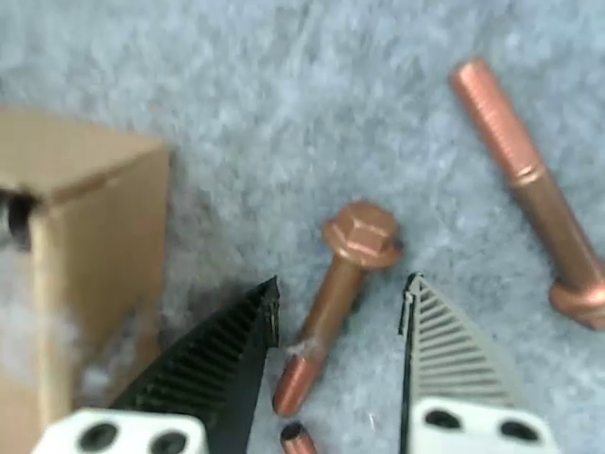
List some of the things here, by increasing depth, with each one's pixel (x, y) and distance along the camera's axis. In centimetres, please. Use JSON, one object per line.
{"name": "brown cardboard box", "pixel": [95, 216], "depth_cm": 7.3}
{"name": "copper hex bolt", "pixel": [362, 237], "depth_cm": 10.3}
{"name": "copper hex bolt", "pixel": [578, 292], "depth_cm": 10.7}

